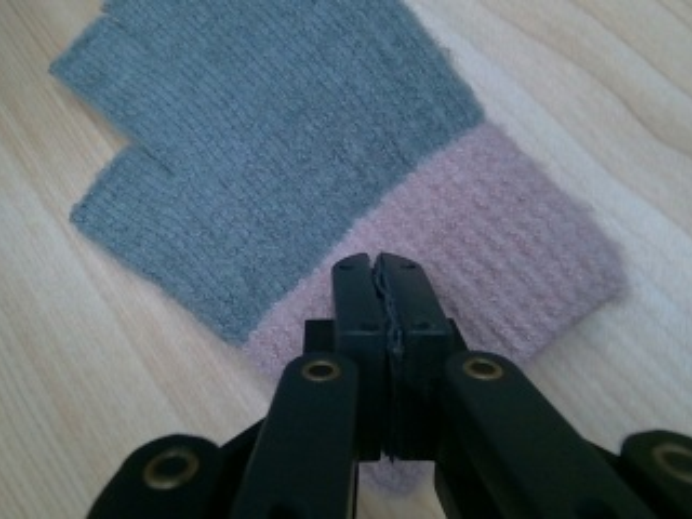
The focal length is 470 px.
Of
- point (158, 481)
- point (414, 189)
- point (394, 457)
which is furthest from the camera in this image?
point (414, 189)

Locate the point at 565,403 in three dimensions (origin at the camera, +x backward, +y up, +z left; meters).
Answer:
(-0.115, -0.035, -0.053)

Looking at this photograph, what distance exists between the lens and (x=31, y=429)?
0.127m

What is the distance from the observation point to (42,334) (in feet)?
0.432

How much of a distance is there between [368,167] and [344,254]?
0.028m

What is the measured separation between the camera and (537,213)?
98 millimetres

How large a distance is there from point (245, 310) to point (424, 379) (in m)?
0.062

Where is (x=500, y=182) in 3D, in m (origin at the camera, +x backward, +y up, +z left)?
(-0.108, 0.018, -0.035)

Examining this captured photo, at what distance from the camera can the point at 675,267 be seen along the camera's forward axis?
4.68 inches

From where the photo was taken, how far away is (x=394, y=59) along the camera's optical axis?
0.128 m

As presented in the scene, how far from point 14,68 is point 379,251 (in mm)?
137

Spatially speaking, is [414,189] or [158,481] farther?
[414,189]

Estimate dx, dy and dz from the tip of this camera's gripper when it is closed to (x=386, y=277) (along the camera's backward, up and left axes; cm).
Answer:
(2.2, 0.3, -0.2)

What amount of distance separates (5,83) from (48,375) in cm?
9.5

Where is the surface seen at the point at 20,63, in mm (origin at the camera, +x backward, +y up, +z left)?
(-148, 63, 105)

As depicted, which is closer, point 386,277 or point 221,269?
point 386,277

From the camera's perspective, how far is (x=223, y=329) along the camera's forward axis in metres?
0.123

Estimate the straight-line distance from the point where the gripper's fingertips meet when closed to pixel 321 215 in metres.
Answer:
0.026

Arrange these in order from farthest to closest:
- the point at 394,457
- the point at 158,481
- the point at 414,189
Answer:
the point at 414,189, the point at 394,457, the point at 158,481

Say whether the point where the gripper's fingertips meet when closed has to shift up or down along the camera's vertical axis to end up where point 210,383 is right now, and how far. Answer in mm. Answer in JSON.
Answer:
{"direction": "down", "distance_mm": 27}

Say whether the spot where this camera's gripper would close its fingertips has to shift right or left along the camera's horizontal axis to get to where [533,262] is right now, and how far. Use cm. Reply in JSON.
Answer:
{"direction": "right", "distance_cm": 3.1}

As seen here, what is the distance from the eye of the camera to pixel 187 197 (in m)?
0.127

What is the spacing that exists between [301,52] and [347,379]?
3.91 inches

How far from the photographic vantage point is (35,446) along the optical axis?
0.126 metres

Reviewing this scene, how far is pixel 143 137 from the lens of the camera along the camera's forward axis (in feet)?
0.434

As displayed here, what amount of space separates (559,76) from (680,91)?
31 millimetres

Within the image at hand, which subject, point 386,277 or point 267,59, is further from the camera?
point 267,59
